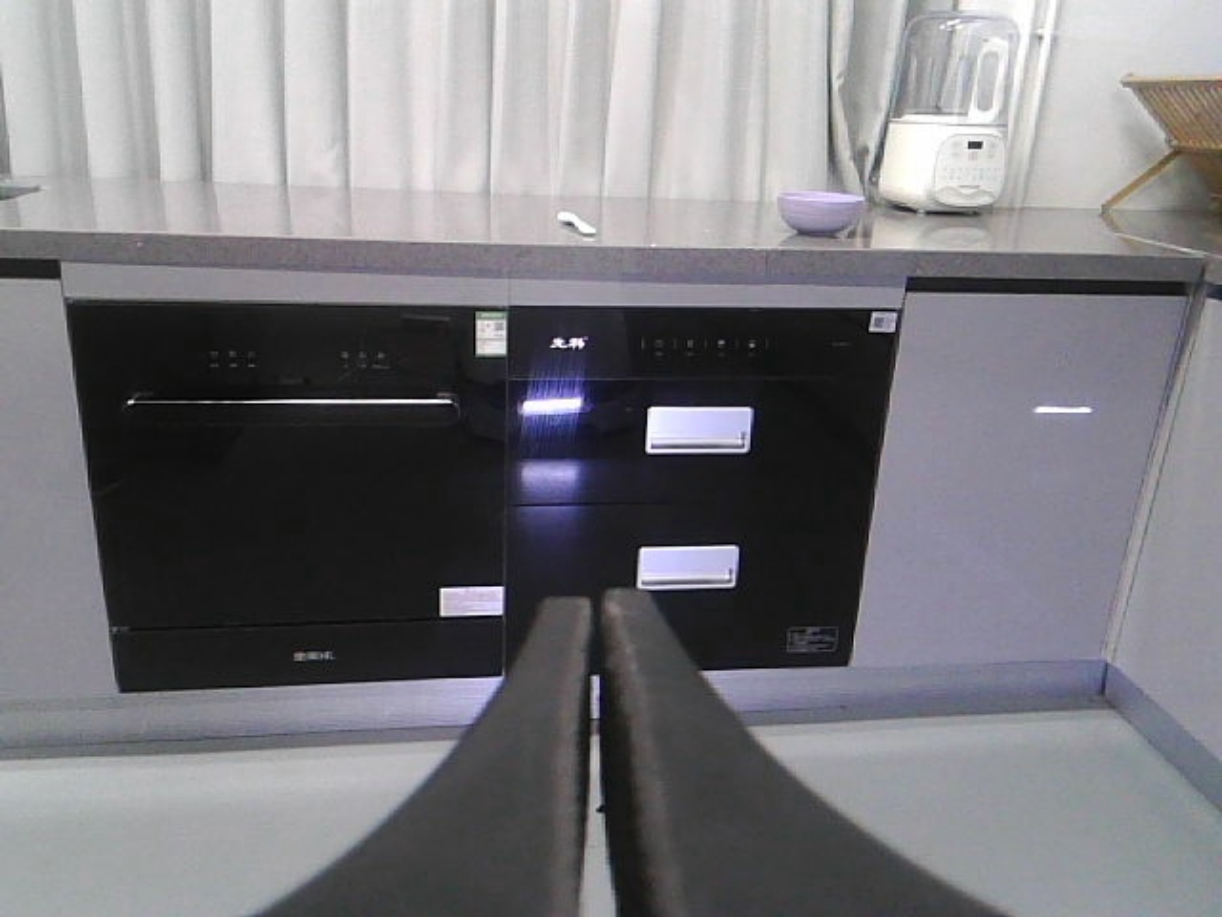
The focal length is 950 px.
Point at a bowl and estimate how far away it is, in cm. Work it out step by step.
Position in the image: (812, 211)
Opposite edges: (781, 213), (862, 213)
Span in pixels = 862 − 781 = 81 px
Actual span ≈ 12.4 cm
Depth = focal length × actual span / span in pixels = 950 × 12.4 / 81 = 145.4 cm
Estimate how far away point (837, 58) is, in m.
1.801
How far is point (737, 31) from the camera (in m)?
1.770
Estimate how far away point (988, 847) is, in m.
1.407
